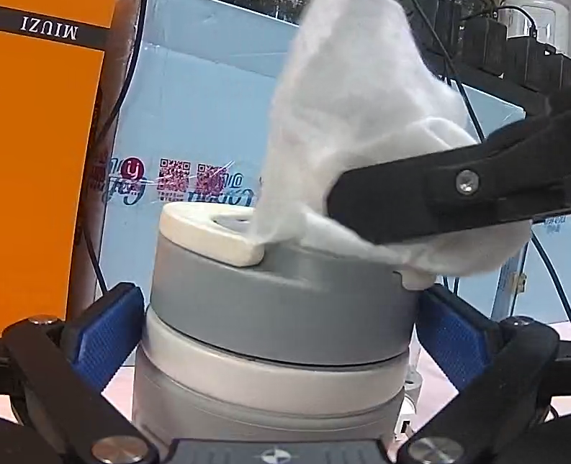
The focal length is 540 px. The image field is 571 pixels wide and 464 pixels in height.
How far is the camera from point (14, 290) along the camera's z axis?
0.319 meters

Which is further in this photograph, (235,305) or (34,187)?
(34,187)

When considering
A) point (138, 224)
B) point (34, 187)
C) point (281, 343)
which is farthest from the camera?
point (138, 224)

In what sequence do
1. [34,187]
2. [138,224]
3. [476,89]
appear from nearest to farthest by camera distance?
[34,187] → [138,224] → [476,89]

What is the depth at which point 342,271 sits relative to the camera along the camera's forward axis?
0.366ft

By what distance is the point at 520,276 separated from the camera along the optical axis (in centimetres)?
65.5

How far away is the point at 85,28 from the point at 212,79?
11.0cm

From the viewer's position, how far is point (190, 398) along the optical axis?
0.117m

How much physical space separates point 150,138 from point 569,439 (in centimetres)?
34.4

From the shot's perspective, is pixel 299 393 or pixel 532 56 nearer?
pixel 299 393

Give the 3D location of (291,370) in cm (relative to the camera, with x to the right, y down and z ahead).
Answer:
(0.1, 2.9, 11.2)

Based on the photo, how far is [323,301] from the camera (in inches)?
4.36

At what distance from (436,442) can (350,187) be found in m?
0.062

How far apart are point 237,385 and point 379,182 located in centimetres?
5.3

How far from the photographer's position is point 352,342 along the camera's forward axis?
4.49 inches

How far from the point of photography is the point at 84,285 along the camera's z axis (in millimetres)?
366

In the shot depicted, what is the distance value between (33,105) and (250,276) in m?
0.252

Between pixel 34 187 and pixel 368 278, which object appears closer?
pixel 368 278

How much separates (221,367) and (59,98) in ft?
0.833

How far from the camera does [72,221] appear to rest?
1.083 ft

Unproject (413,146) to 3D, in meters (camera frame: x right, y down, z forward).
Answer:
(0.029, -0.019, 0.118)

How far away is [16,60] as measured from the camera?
0.284 metres

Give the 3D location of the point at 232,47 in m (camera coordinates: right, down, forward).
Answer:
(-0.040, -0.138, 0.387)
